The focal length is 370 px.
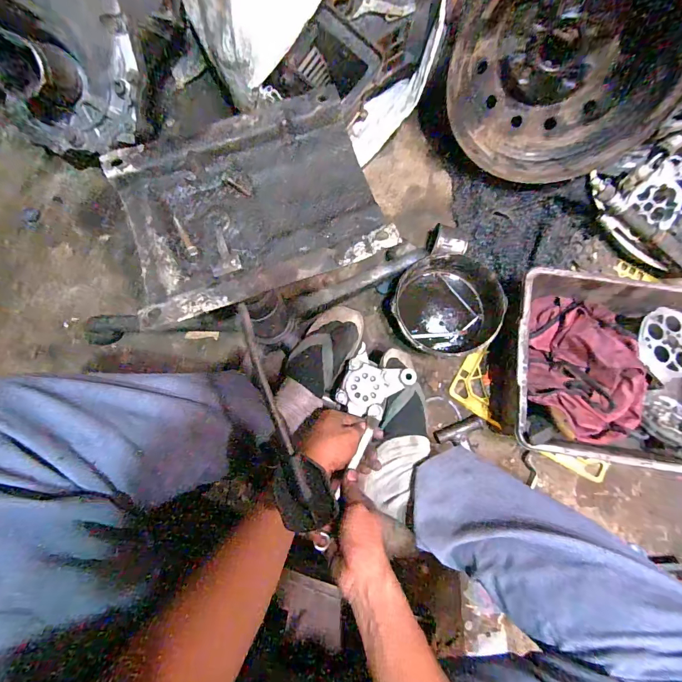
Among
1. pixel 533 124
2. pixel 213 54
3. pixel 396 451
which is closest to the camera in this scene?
pixel 396 451

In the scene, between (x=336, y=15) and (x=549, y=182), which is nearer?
(x=336, y=15)

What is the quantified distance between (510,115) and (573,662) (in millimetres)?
846

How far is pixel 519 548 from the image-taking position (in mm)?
397

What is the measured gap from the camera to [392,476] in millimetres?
531

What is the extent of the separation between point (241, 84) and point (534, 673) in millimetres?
839

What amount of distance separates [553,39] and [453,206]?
0.995ft

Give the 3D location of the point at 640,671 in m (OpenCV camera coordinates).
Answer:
(0.249, 0.275, 0.311)

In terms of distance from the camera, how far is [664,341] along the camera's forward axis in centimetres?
63.1

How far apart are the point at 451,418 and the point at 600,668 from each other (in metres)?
0.413

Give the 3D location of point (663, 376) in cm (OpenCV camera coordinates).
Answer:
(53.5, 5.9, 62.0)

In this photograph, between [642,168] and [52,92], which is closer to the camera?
[52,92]

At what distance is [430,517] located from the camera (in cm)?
46.7

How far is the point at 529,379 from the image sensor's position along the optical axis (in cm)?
63.4

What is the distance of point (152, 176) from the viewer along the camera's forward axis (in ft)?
1.145

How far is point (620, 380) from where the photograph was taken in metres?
0.610

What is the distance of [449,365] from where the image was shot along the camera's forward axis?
0.727 metres

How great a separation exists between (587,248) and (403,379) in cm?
52.6

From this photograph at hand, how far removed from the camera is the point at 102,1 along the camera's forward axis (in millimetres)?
581

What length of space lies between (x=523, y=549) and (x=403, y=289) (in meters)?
0.445

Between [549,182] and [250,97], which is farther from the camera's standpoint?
[549,182]

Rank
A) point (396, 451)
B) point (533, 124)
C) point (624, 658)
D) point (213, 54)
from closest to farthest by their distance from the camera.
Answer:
1. point (624, 658)
2. point (396, 451)
3. point (213, 54)
4. point (533, 124)

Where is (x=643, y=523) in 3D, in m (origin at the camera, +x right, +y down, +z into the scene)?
(0.566, 0.340, 0.699)
